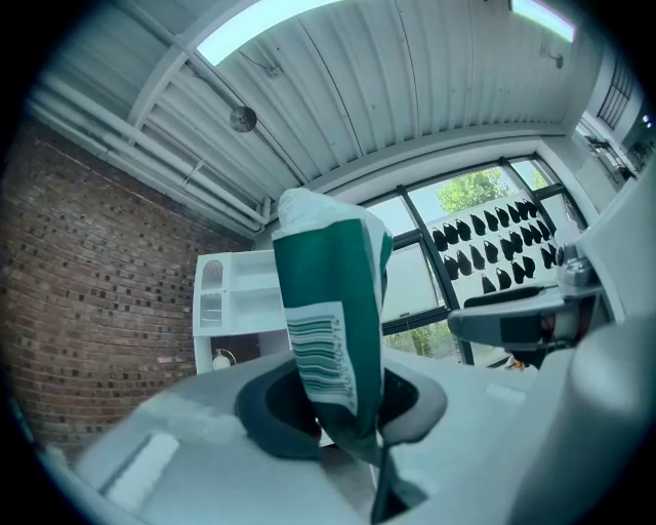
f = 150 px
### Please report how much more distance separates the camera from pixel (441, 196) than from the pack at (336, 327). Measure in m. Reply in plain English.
About 1.441 m.

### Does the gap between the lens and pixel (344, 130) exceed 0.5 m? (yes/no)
Yes

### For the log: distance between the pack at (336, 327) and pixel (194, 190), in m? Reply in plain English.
About 1.753 m.

